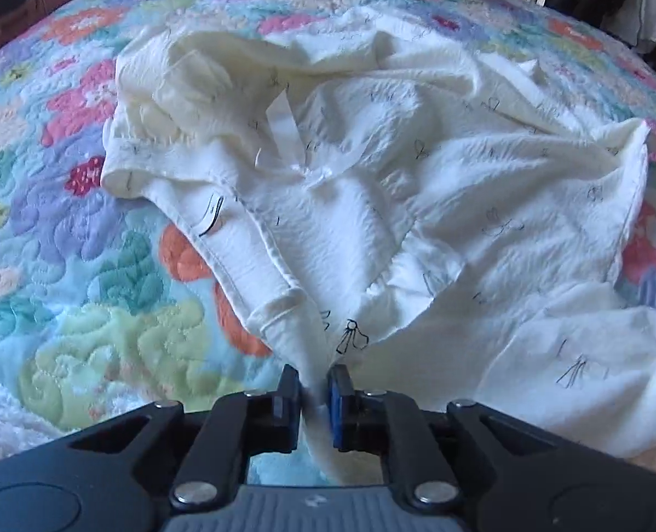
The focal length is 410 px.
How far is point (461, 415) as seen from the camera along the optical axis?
8.4cm

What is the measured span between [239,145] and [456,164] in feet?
0.583

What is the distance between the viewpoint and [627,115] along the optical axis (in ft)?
1.623

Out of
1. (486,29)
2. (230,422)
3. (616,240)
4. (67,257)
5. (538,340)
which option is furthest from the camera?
(486,29)

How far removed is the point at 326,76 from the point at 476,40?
0.361 meters

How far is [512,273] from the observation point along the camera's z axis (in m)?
0.269

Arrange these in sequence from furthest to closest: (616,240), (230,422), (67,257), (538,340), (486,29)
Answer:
(486,29), (616,240), (67,257), (538,340), (230,422)

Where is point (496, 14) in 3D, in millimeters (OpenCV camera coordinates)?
(355, -527, 684)

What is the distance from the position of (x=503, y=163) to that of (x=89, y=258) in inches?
13.49

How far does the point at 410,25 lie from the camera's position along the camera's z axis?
47.3cm

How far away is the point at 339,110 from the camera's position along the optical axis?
34.2cm

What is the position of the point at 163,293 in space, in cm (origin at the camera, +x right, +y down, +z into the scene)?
(-10.7, 1.8, 25.1)

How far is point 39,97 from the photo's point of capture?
0.377 m

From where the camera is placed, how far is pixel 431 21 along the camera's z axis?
0.576 meters

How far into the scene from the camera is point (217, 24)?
49.7 cm

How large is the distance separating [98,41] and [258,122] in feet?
1.245

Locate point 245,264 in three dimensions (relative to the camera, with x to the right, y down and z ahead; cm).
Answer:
(-4.5, -0.1, 22.1)

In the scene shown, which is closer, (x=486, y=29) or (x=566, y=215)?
(x=566, y=215)

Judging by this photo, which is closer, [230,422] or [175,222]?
[230,422]

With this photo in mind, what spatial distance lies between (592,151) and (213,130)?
38.9 cm

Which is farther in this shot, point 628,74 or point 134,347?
point 628,74

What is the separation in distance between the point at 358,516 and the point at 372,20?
603 millimetres

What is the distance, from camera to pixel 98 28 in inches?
19.63
